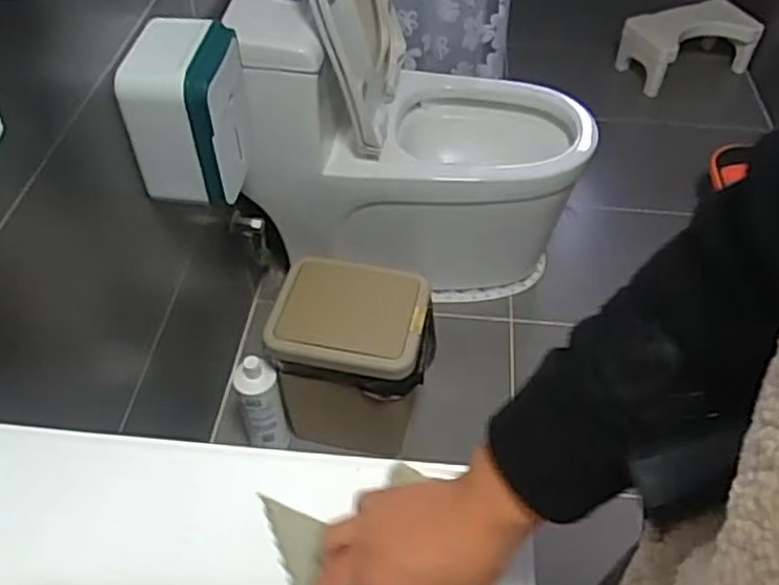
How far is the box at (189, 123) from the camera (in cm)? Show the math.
Edges: (181, 19), (181, 204)
True size ≈ 25.3 cm
Size in the image = 204 − 19 = 185 px
Focal length ≈ 720 px
Depth = focal length × true size / size in the image = 720 × 25.3 / 185 = 98.5 cm
